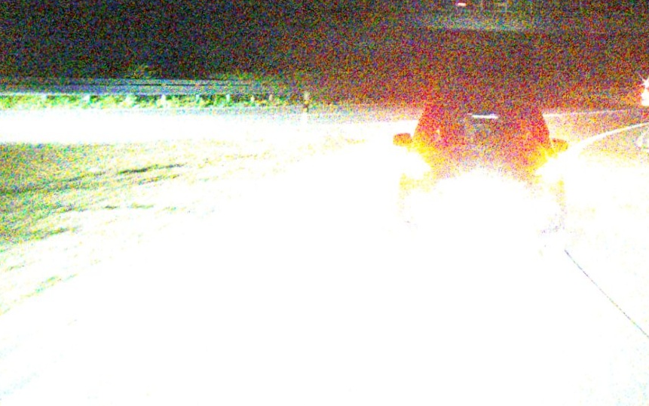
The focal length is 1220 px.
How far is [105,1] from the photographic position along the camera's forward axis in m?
62.8

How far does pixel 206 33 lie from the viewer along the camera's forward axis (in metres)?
80.1

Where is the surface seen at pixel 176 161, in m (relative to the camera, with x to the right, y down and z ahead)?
(-2.65, -0.73, 22.44)

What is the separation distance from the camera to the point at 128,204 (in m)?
14.9

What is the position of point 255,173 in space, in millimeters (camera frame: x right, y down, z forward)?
(-1052, -444, 19228)

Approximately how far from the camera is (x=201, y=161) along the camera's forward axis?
72.2ft

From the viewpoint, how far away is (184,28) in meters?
72.8

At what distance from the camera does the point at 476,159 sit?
1030 cm

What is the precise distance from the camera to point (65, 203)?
612 inches

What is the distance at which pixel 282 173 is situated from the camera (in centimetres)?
1904

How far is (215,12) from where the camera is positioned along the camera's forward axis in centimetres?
7080

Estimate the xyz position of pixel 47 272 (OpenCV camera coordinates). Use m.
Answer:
(-2.06, 0.48, 9.46)
